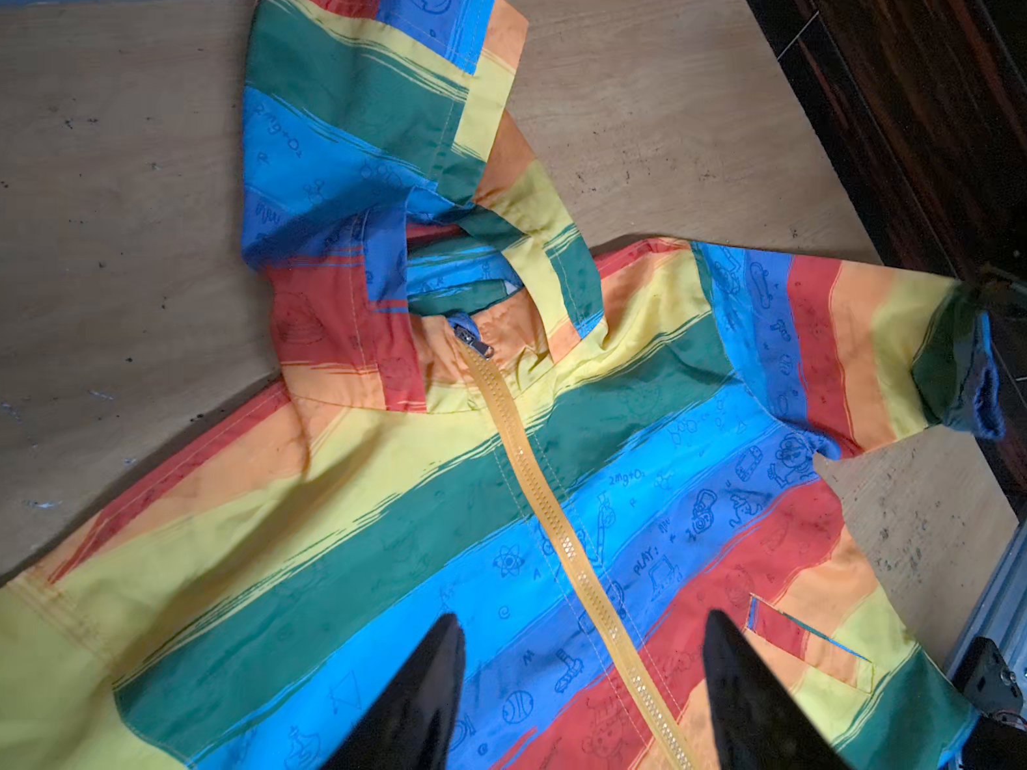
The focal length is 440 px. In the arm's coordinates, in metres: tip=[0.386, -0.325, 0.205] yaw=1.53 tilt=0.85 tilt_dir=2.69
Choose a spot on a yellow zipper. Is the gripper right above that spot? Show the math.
Yellow zipper: pixel (573, 560)
Going straight down, the gripper lands at: (441, 562)
Error right in the image ~ 0.085 m
Error up in the image ~ -0.003 m
Image right, in the arm's axes = (cos(yaw), sin(yaw)) = (cos(1.53), sin(1.53)) = (0.041, 0.999)
Image up, in the arm's axes = (-sin(yaw), cos(yaw)) = (-0.999, 0.041)
Move = error right * image right + error up * image up = 0.085 * (0.041, 0.999) + (-0.003) * (-0.999, 0.041) = (0.006, 0.085) m
Target = tip + move = (0.386, -0.325) + (0.006, 0.085) = (0.392, -0.240) m
Length of the move = sqrt(0.006**2 + 0.085**2) = 0.085 m
Lined up (within 0.02 m)? 0.085 >= 0.02, so no
